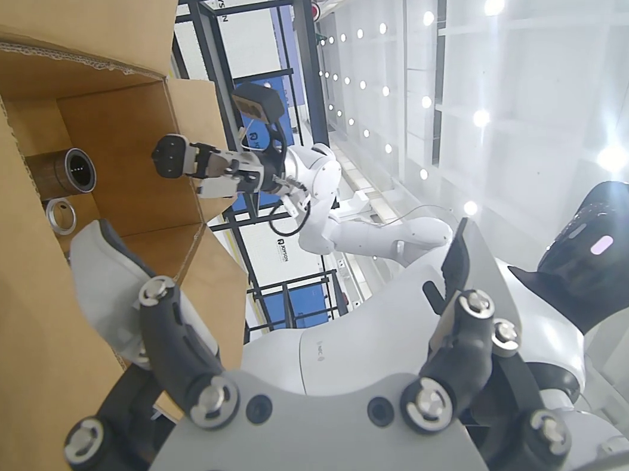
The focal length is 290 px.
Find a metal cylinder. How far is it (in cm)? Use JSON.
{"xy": [67, 172], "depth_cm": 28.7}
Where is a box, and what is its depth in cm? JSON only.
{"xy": [76, 21], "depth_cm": 17.7}
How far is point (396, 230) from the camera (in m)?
0.70
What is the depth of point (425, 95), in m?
6.29
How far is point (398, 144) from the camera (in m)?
7.43
